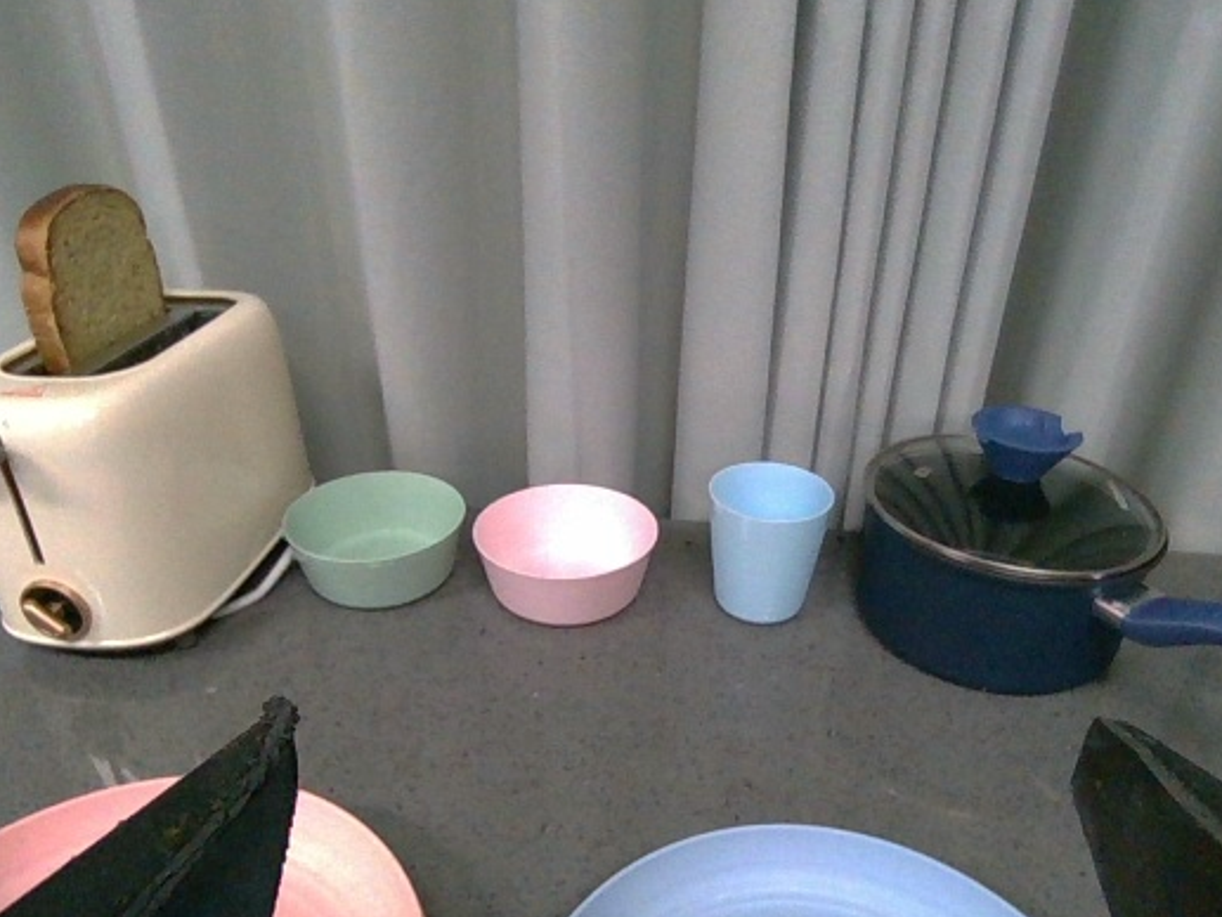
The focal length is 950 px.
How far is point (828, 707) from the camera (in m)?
0.516
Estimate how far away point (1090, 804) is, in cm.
9.8
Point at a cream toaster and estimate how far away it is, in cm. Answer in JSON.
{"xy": [124, 492], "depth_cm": 49.3}
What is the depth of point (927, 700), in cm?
52.1
